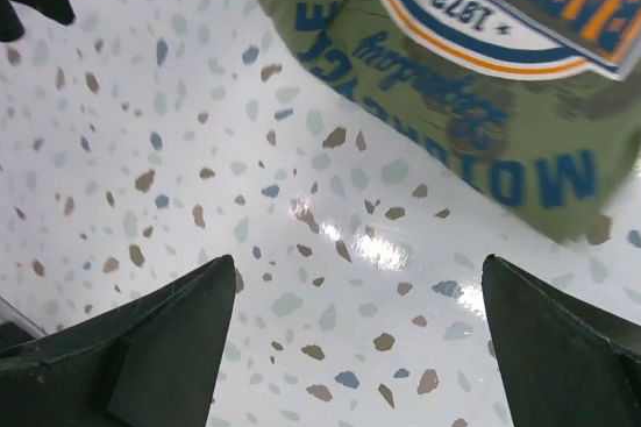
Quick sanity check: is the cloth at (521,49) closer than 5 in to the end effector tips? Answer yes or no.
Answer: no
